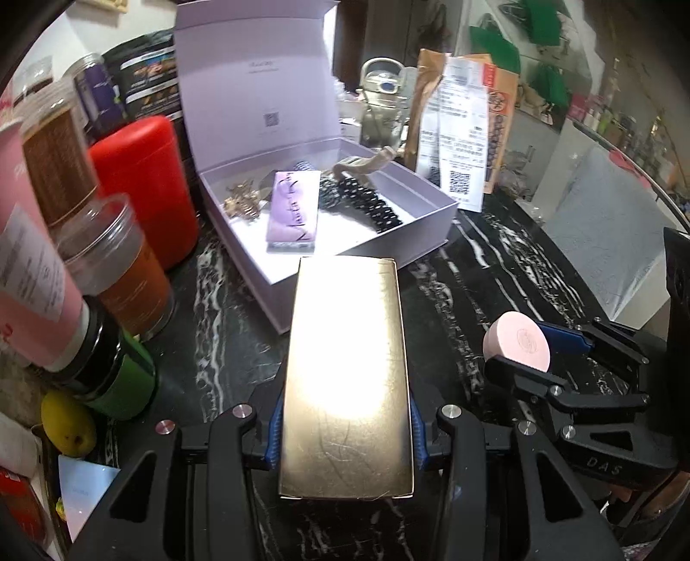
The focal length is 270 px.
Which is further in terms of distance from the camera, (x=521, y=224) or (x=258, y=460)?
(x=521, y=224)

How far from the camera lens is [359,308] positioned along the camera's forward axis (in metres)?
0.11

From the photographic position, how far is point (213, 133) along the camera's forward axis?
0.845 feet

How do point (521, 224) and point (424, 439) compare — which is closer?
point (424, 439)

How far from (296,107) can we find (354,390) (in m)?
0.37

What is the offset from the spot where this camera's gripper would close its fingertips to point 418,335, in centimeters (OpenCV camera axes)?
(6.5, 0.3, 9.1)

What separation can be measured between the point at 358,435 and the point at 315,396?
2.0 centimetres

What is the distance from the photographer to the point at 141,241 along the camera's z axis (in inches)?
6.38

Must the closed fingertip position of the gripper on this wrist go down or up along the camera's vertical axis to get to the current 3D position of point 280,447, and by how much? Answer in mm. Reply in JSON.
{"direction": "down", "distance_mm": 17}

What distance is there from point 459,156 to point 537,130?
7.015ft

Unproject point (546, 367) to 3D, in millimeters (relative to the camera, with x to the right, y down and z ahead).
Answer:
(130, 48, 128)

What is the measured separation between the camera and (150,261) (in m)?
0.17

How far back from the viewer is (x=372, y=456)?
0.08 meters

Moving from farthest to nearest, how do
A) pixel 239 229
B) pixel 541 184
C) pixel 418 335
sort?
pixel 541 184 → pixel 239 229 → pixel 418 335

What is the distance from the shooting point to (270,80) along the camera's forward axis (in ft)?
0.86

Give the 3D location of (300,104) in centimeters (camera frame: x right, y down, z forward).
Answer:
(-6.1, -26.5, 30.3)

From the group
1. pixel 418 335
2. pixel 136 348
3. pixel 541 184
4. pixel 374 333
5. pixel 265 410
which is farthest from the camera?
pixel 541 184

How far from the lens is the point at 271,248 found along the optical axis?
0.27m

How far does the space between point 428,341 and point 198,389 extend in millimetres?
194

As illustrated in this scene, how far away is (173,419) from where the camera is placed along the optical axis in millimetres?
153

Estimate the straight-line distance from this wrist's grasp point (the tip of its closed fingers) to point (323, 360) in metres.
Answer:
0.04

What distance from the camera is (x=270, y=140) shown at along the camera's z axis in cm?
30.7

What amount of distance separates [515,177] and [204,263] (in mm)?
2054

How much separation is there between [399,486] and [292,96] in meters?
0.41

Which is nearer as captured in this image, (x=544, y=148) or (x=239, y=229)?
(x=239, y=229)

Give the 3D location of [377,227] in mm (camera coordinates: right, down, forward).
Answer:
(39, -73, 294)

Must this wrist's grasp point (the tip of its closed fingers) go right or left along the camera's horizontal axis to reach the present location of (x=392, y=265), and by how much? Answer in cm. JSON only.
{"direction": "right", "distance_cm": 2.3}
